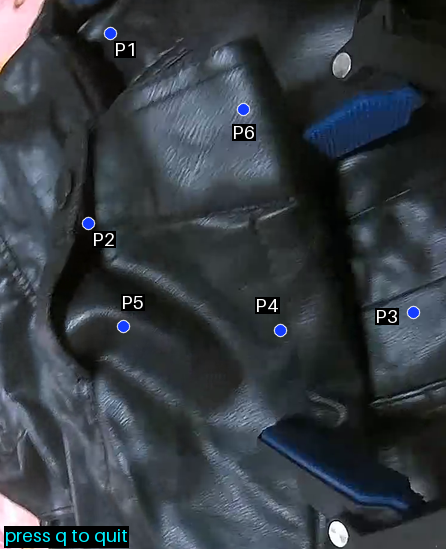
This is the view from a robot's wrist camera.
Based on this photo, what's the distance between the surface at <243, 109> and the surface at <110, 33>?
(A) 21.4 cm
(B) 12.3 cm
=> (B) 12.3 cm
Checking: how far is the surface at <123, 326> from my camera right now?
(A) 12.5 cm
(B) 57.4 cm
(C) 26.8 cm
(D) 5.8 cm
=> (A) 12.5 cm
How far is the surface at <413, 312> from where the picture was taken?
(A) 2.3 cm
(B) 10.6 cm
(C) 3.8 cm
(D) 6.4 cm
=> (B) 10.6 cm
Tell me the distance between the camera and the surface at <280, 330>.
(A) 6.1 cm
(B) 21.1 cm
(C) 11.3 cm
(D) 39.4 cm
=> (C) 11.3 cm
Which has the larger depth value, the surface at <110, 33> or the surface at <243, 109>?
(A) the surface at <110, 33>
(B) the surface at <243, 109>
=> (A) the surface at <110, 33>
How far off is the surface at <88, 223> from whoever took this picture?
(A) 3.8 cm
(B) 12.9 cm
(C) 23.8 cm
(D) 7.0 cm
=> (B) 12.9 cm
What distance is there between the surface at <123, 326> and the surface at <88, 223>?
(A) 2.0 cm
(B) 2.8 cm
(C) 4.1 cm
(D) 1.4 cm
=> (C) 4.1 cm
